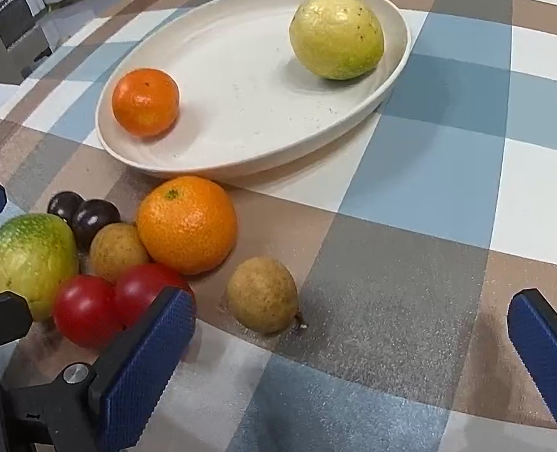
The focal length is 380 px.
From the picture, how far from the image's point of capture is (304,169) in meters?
0.175

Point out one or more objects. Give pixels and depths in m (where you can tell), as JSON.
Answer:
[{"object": "cream plate", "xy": [233, 156]}, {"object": "big speckled green fruit", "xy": [31, 256], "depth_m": 0.137}, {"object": "mandarin", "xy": [144, 101], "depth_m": 0.197}, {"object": "yellow-green round fruit", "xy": [336, 36], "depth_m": 0.177}]

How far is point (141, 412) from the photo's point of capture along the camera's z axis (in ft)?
0.263

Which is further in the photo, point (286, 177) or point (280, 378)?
point (286, 177)

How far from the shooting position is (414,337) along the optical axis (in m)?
0.121

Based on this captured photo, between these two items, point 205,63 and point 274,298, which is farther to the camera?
point 205,63

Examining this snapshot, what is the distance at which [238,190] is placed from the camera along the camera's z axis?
0.179 meters

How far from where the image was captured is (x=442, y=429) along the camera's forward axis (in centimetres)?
10.1

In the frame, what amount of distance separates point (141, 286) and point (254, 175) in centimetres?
7.8

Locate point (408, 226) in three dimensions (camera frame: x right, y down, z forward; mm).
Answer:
(51, 1, 145)

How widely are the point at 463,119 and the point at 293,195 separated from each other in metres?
0.092

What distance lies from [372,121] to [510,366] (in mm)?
131

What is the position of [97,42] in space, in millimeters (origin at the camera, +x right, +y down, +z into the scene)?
(-212, -194, 358)

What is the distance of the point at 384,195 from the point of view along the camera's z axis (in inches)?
6.13

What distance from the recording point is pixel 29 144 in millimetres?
271

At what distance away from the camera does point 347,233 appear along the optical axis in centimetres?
15.0

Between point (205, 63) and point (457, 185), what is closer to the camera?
point (457, 185)

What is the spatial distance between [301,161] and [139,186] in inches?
3.59
